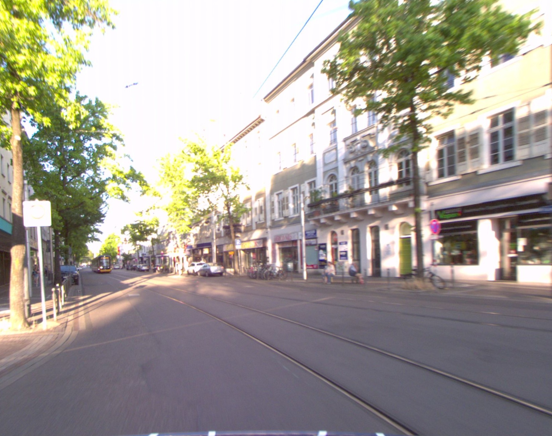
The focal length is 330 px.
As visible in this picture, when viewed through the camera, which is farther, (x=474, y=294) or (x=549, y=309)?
(x=474, y=294)

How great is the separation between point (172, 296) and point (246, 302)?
4639 mm

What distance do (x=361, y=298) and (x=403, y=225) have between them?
29.7 feet

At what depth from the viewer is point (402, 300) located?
1279 centimetres

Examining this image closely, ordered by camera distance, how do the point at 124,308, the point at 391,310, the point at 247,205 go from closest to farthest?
the point at 391,310
the point at 124,308
the point at 247,205

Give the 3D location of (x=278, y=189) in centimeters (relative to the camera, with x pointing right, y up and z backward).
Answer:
(-11, 250, -3199)

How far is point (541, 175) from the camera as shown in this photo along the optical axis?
16.0 metres

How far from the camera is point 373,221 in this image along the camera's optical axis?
2260cm

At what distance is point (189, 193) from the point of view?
42.3 metres

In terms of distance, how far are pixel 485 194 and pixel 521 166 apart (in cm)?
160

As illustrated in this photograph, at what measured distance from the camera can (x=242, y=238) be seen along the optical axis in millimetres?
37320

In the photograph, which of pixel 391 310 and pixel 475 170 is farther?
pixel 475 170

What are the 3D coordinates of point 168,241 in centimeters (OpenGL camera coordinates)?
(-2316, -477, -6663)

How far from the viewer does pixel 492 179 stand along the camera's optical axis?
1741 cm

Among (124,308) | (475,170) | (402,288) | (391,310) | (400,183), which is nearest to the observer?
(391,310)

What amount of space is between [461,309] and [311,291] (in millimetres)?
7114

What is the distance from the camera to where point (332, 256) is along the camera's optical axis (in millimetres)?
25878

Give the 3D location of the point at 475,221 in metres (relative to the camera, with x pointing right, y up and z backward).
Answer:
(9.09, -0.36, -17.74)

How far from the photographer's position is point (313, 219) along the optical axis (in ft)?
85.1

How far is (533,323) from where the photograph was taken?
846cm

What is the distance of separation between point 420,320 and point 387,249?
13366 millimetres

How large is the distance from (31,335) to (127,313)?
322 centimetres

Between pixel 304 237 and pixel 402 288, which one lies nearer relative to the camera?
pixel 402 288
